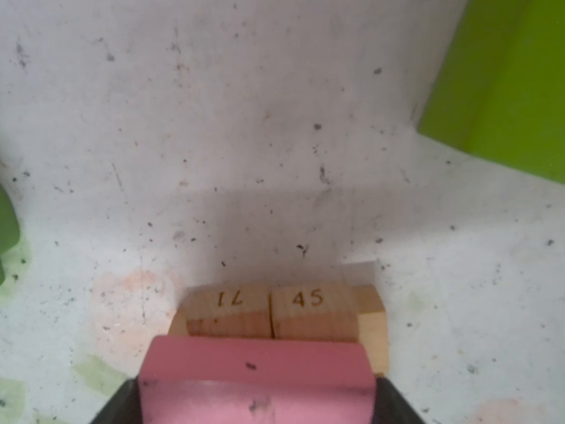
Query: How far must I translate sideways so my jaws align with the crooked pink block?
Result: Close to 0.3cm to the left.
